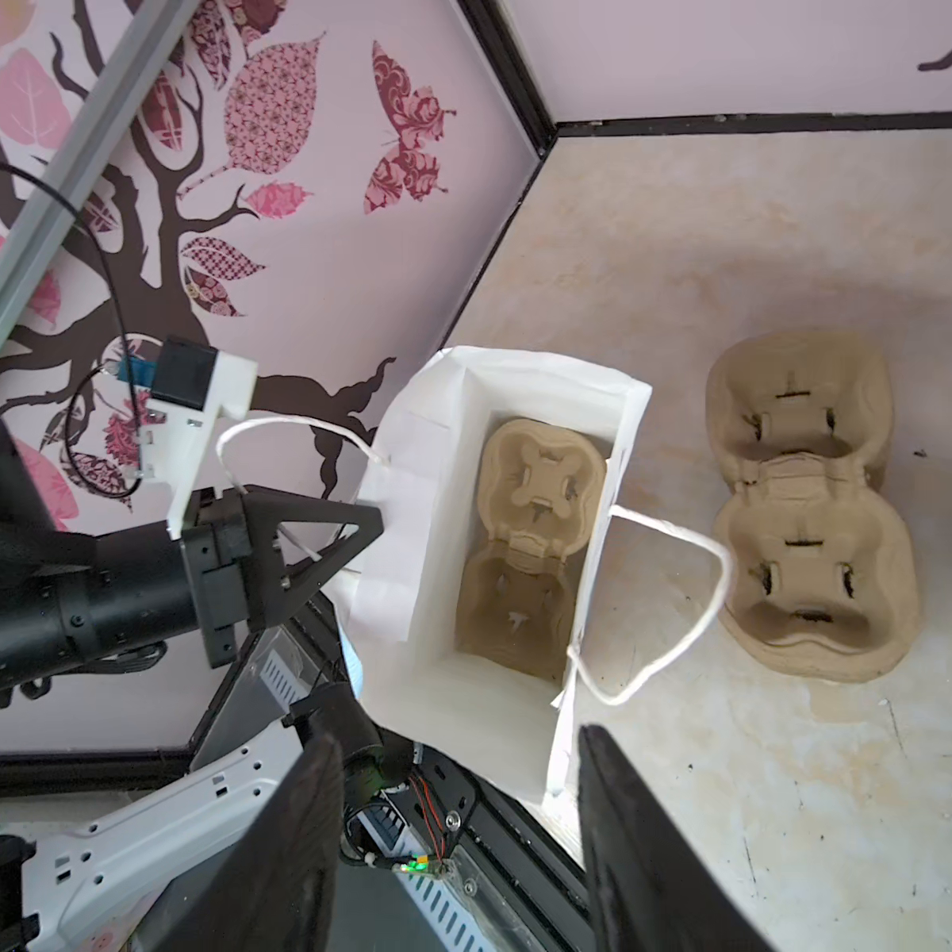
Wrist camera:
Which side of the image centre has room free of the tan moulded-pulp two-cup carrier near (823, 606), right or left?
A. right B. left
B

Should the camera swing left or right to bring the tan moulded-pulp two-cup carrier near (823, 606) toward the centre of the view?
A. right B. left
A

